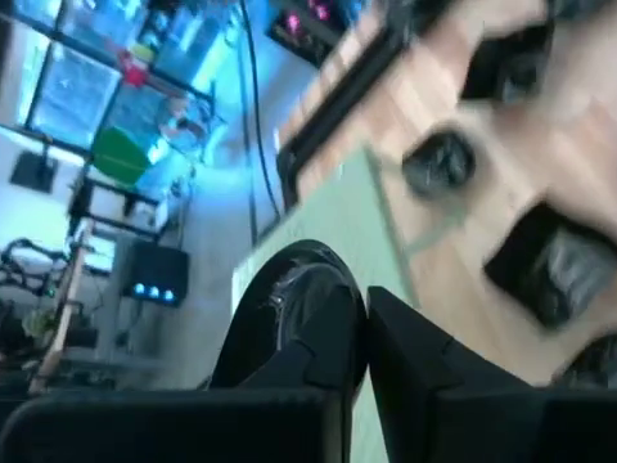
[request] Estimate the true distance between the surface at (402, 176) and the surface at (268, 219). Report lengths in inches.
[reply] 94.8 in.
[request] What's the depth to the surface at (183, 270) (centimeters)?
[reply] 387.1 cm.
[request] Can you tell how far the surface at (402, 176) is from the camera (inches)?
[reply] 19.4 in.
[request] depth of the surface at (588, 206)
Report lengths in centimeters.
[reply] 33.2 cm.
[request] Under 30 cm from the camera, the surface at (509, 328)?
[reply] No.
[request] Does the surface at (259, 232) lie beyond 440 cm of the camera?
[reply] No.
